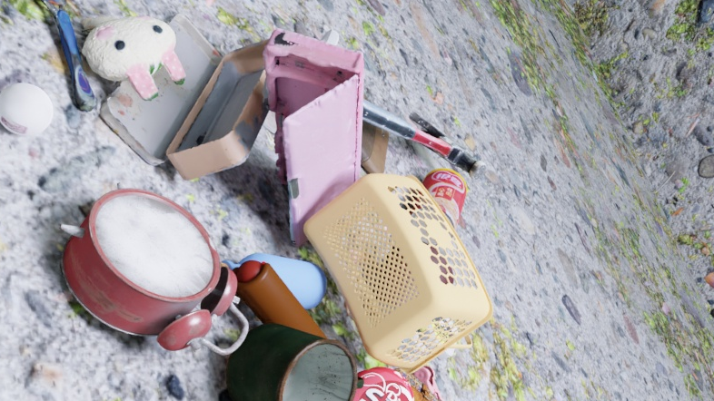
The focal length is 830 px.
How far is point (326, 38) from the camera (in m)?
0.919
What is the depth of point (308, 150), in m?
0.765
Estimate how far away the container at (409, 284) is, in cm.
87.1
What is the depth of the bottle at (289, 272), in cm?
79.1
